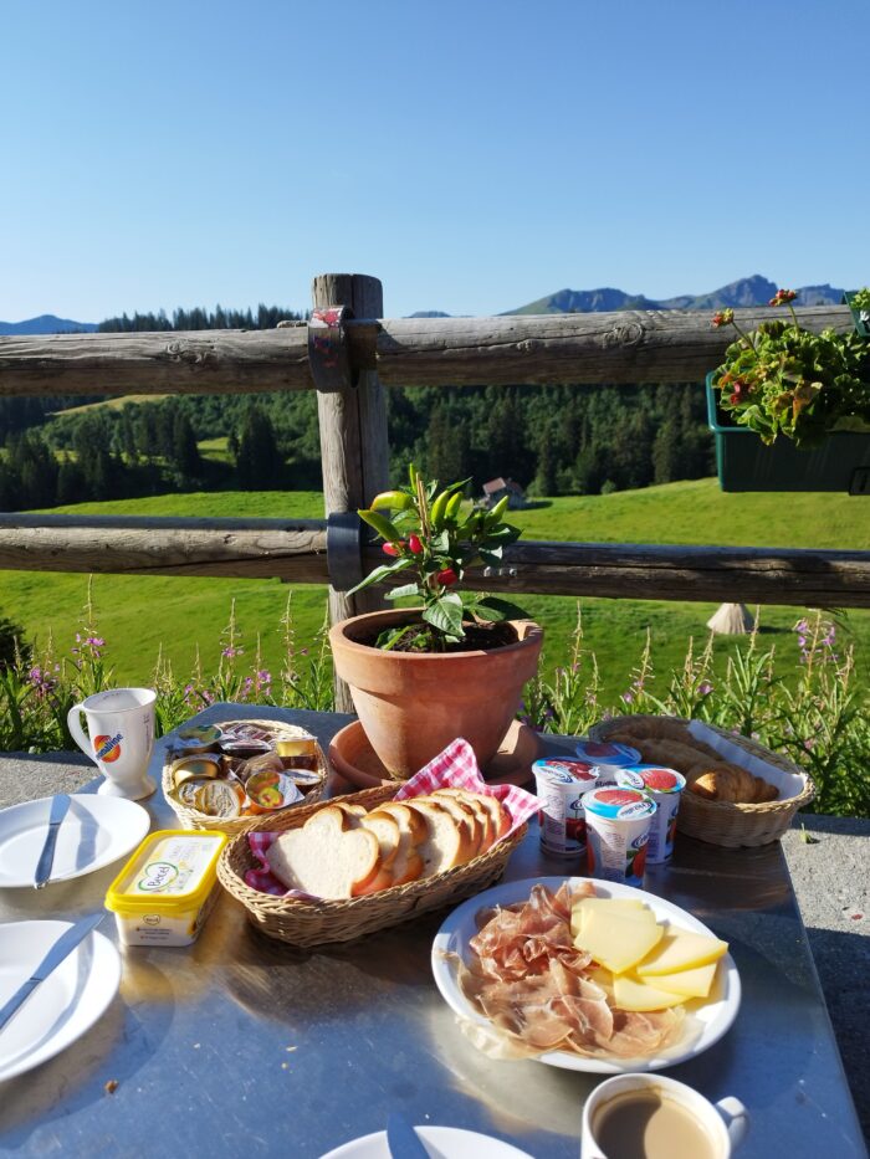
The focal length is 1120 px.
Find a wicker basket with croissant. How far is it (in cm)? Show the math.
Position in the image: (717, 780)
Edge pixels: (603, 721), (789, 820)
Span in the image = √((789 - 603)² + (820 - 721)²) = 211 px
Actual span ≈ 21.0 cm
Distance = focal length · actual span / span in the image = 1120 · 21.0 / 211 = 111.5 cm
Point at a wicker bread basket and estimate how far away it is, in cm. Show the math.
Position in the image: (354, 908)
Edge pixels: (230, 893), (503, 871)
Span in the image = √((503 - 230)² + (893 - 871)²) = 274 px
Actual span ≈ 22.5 cm
Distance = focal length · actual span / span in the image = 1120 · 22.5 / 274 = 92.0 cm
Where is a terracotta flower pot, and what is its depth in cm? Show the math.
Position in the image: (431, 690)
Edge pixels: (337, 672), (521, 697)
Span in the image = √((521 - 337)² + (697 - 672)²) = 186 px
Actual span ≈ 19.3 cm
Distance = focal length · actual span / span in the image = 1120 · 19.3 / 186 = 116.2 cm
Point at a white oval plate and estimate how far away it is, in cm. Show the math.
Position in the image: (571, 1061)
Edge pixels: (439, 929), (735, 1016)
Span in the image = √((735 - 439)² + (1016 - 929)²) = 309 px
Actual span ≈ 23.1 cm
Distance = focal length · actual span / span in the image = 1120 · 23.1 / 309 = 83.7 cm
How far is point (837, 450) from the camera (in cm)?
140.6
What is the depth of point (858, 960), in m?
1.600
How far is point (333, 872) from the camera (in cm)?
95.3
